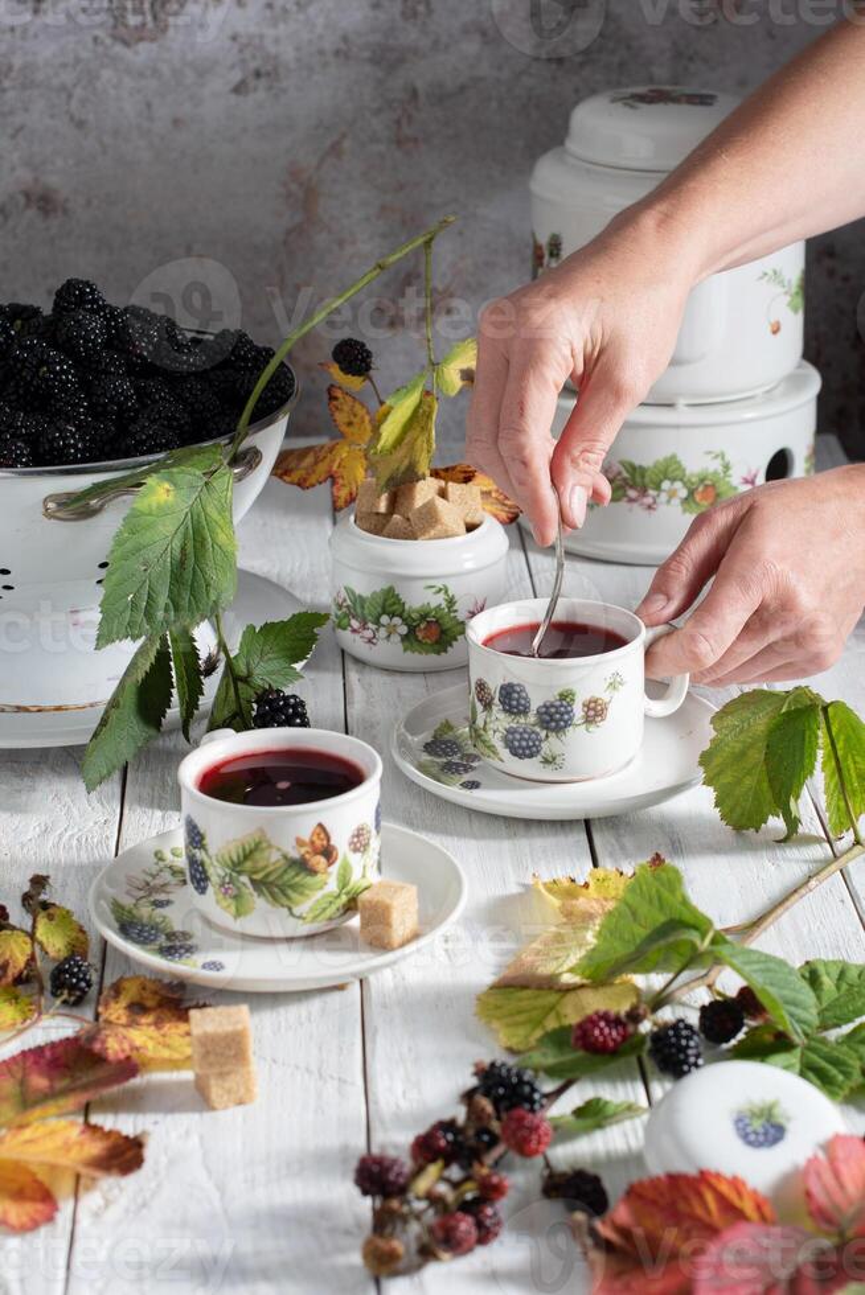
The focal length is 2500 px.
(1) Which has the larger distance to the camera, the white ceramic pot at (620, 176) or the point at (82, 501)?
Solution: the white ceramic pot at (620, 176)
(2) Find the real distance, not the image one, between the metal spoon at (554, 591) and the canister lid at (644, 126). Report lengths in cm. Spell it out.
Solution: thirty-three centimetres
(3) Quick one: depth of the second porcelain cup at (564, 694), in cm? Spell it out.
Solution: one hundred seven centimetres
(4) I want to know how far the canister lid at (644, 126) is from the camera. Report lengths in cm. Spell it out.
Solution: one hundred thirty-three centimetres
